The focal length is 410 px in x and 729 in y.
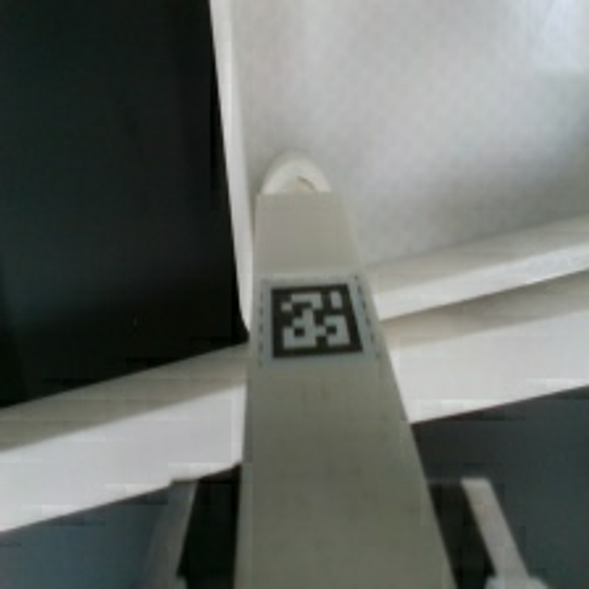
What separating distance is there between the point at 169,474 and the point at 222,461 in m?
0.022

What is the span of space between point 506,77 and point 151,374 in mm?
182

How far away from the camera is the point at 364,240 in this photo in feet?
0.645

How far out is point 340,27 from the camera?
18.1 cm

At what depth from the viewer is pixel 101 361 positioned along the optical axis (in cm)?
20.0

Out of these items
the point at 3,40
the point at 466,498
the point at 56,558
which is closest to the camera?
the point at 466,498

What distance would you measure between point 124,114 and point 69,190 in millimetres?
32

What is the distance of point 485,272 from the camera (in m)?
0.184

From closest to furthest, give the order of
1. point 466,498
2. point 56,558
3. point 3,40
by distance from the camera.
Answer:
point 466,498, point 3,40, point 56,558

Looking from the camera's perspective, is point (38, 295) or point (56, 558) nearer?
point (38, 295)

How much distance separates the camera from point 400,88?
0.187 meters

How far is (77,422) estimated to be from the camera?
0.179 meters

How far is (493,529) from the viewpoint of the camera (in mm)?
83

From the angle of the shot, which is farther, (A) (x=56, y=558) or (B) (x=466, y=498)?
(A) (x=56, y=558)

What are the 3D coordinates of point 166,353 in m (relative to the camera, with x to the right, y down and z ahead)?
(-0.064, 0.017, 0.202)

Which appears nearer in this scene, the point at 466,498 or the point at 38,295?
the point at 466,498

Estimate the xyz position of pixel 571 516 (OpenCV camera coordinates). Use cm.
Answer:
(15.4, 7.2, 23.5)

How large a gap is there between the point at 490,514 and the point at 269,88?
0.135m

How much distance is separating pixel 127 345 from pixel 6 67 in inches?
3.30

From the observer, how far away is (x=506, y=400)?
184 mm

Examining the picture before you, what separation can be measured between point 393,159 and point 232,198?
74 mm

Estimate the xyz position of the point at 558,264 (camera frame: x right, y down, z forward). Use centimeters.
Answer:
(11.8, -0.7, 18.9)

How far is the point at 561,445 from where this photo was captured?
0.227 meters
